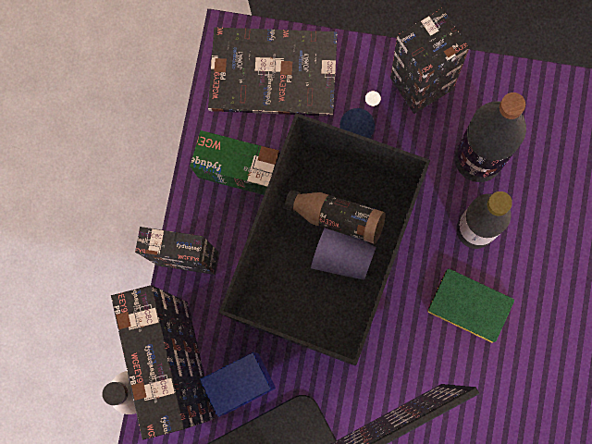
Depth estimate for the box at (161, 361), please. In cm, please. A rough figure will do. About 116 centimeters.
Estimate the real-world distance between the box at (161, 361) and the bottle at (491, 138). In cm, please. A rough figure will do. 52 centimeters
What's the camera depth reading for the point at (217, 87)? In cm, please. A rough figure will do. Close to 150 centimeters.
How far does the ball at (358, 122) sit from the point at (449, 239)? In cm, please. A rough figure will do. approx 23 centimeters
